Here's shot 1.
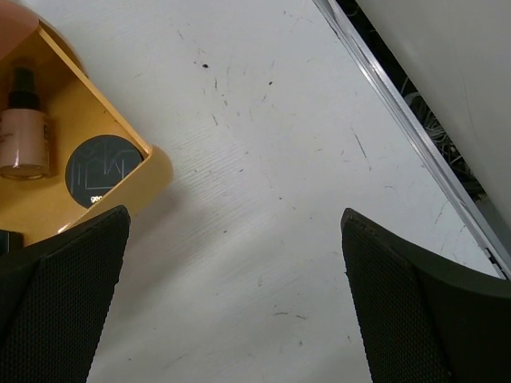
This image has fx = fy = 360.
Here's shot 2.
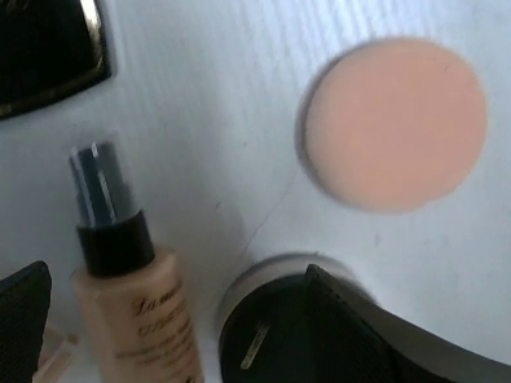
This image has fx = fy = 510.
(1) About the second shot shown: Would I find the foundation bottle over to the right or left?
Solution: Left.
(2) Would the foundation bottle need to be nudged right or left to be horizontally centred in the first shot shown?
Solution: Right.
